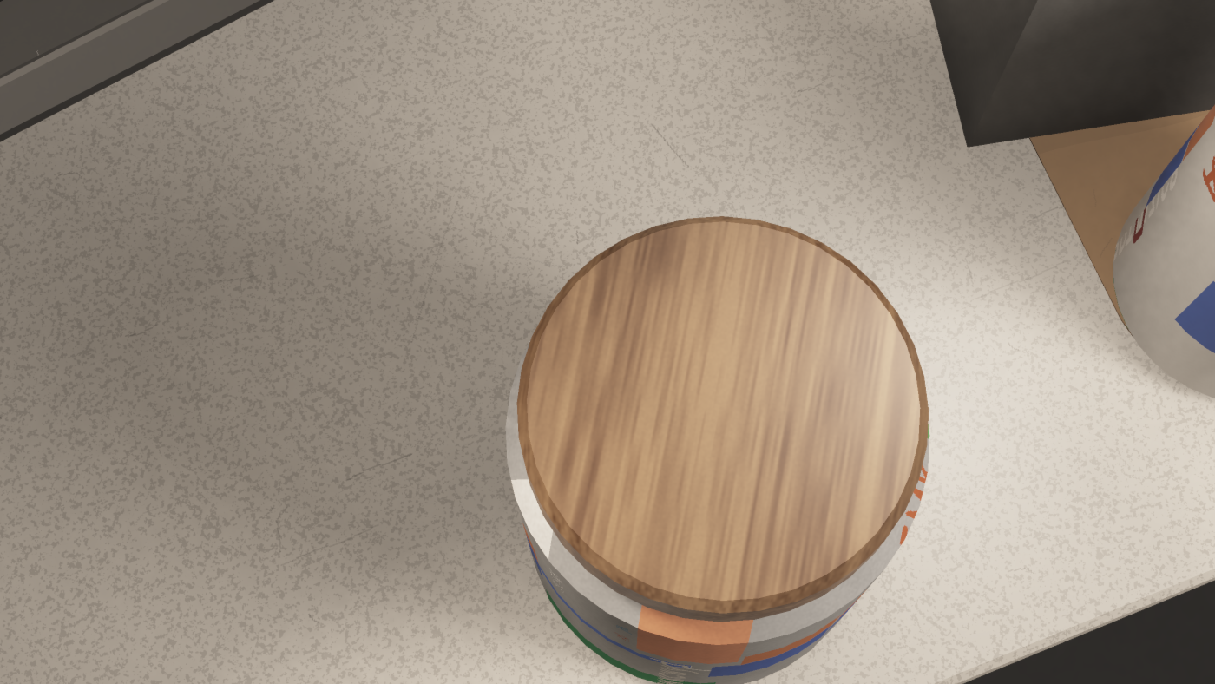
The jar located at (x=715, y=447) is at a depth of 30.3 centimetres.
The direct distance between the jar located at (x=715, y=447) and the point at (x=725, y=140) works out to 15.9 centimetres.
The estimated depth of the point at (x=981, y=22) from the camera is 41.0 centimetres.
Going straight from the point at (x=1065, y=374) to the point at (x=602, y=395) covers 16.6 centimetres.
